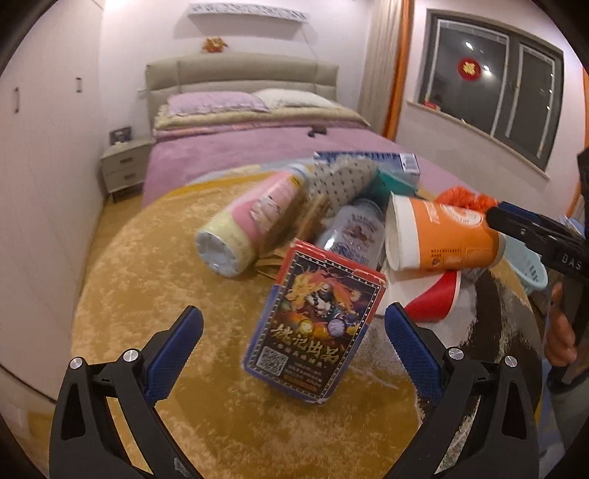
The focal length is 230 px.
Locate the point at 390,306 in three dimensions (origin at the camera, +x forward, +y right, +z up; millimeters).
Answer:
(105, 49, -31)

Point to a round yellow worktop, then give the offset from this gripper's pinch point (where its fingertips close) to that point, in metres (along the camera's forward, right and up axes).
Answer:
(147,258), offset (0.058, -0.144, 0.021)

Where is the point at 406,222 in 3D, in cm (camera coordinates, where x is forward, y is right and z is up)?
(16.2, 8.8, 1.7)

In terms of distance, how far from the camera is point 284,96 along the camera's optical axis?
1501 mm

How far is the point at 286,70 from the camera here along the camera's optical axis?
1.69 m

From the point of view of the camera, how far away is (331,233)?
0.17 metres

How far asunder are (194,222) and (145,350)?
0.19 meters

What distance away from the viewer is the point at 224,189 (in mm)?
299

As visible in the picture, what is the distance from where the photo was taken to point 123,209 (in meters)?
1.41

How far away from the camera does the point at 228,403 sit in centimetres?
11.8

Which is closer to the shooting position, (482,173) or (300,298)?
(300,298)

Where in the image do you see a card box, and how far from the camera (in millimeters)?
(313,324), 120 millimeters

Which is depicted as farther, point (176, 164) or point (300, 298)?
point (176, 164)

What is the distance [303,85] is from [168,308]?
2.36m

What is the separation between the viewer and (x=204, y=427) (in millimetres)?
101

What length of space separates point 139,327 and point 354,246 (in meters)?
0.18

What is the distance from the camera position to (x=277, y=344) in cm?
12.3

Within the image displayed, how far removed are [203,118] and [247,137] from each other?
34.9cm

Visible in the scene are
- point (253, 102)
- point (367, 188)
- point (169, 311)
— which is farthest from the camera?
point (253, 102)
